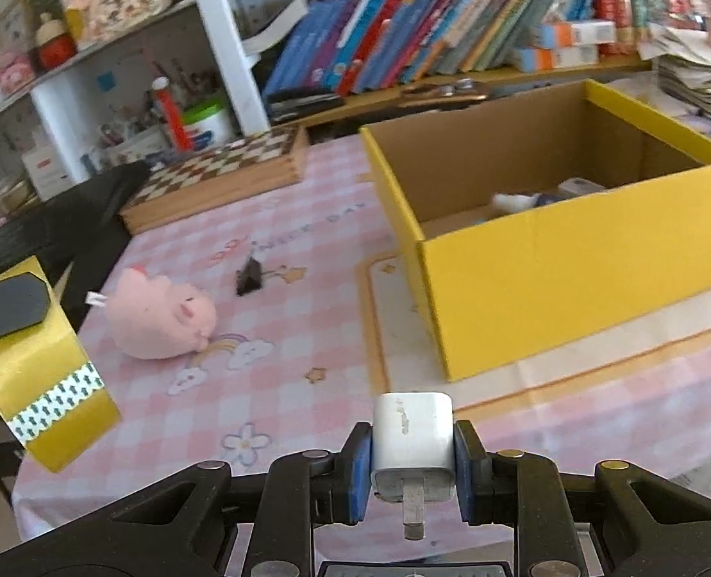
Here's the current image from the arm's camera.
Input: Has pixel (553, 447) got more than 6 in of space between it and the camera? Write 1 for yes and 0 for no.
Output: 1
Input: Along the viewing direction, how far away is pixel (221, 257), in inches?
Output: 21.2 in
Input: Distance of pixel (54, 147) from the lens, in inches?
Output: 31.8 in
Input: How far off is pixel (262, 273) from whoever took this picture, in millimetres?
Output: 481 mm
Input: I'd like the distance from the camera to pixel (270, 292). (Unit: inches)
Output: 17.8 in
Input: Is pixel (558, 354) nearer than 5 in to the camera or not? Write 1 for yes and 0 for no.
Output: 0
